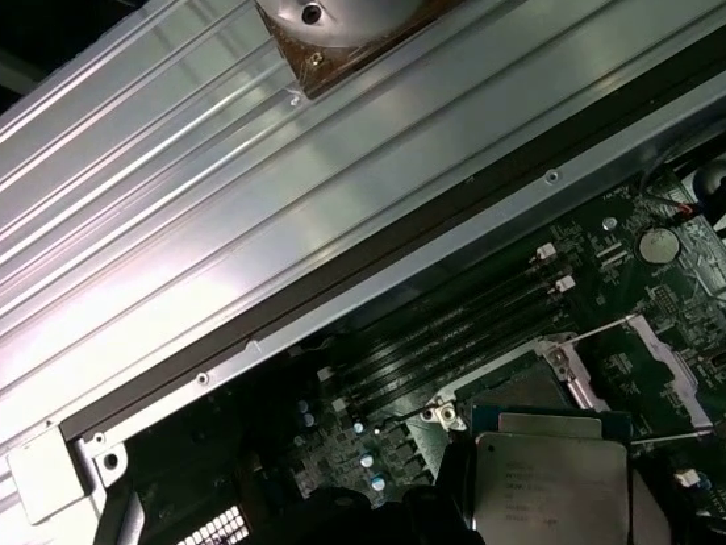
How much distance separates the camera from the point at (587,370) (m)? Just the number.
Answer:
0.281
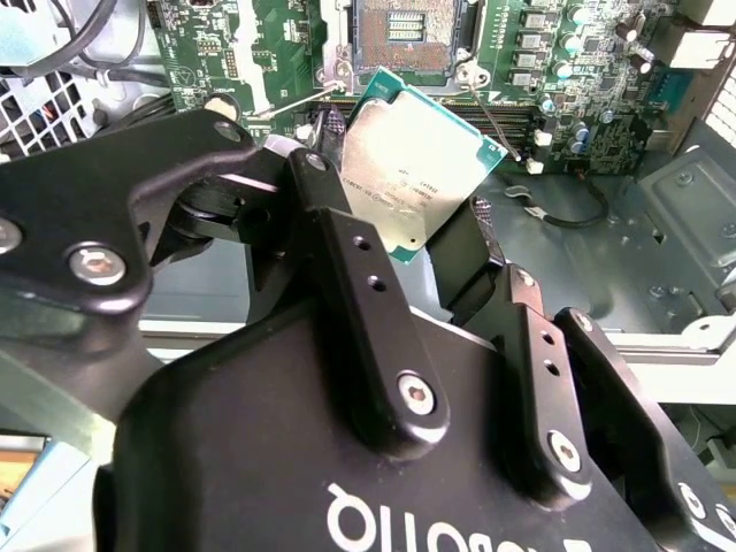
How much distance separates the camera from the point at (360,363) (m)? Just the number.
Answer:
0.069
